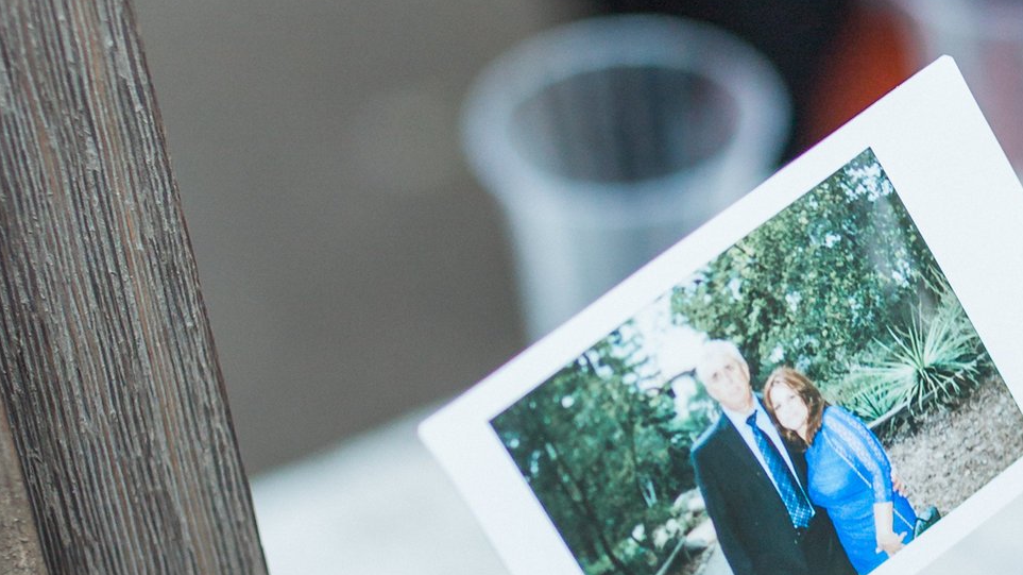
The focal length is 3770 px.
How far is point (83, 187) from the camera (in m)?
0.469
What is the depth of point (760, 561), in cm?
52.9
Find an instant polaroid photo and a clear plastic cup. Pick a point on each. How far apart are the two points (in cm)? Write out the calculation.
Instant polaroid photo: at (789, 405), depth ≈ 52.4 cm
Clear plastic cup: at (614, 146), depth ≈ 102.0 cm
Gap in the image plane ≈ 10.9 cm
Depth gap = 102.0 - 52.4 = 49.6 cm
Total distance = √(gap in the image plane² + depth gap²) = √(10.9² + 49.6²) = 50.8 cm
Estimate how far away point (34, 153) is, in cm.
46.5
